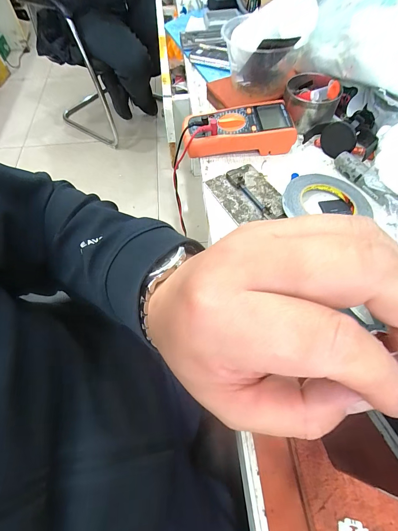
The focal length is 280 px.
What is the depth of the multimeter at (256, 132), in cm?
46.9
